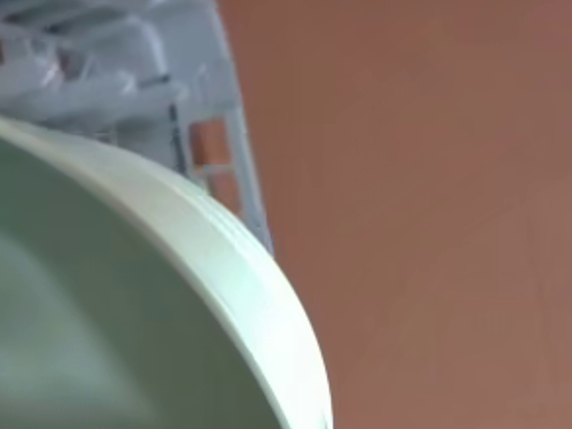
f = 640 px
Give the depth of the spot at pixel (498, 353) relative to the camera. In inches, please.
18.6 inches
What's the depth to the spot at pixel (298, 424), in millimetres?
74 millimetres
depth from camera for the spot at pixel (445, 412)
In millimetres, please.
486 millimetres
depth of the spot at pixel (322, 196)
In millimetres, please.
497 millimetres
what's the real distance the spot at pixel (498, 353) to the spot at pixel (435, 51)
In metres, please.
0.232 metres
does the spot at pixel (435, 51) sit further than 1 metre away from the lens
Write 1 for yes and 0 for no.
0
